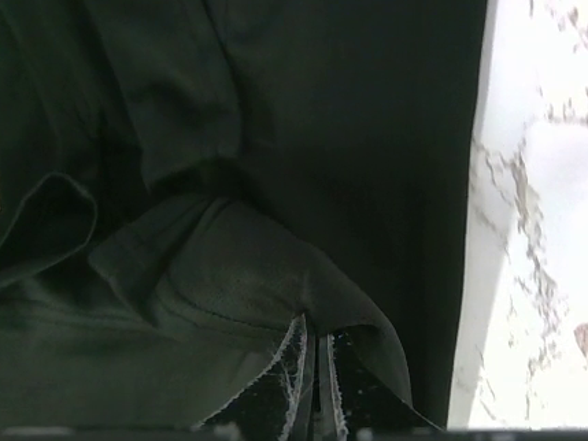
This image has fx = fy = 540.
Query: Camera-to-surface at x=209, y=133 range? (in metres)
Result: 0.218 meters
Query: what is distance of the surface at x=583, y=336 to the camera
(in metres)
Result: 0.192 meters
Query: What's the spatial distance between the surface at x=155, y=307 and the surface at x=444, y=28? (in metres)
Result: 0.138 meters
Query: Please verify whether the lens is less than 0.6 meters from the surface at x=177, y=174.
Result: Yep
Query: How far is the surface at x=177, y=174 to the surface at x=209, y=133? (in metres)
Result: 0.022 meters
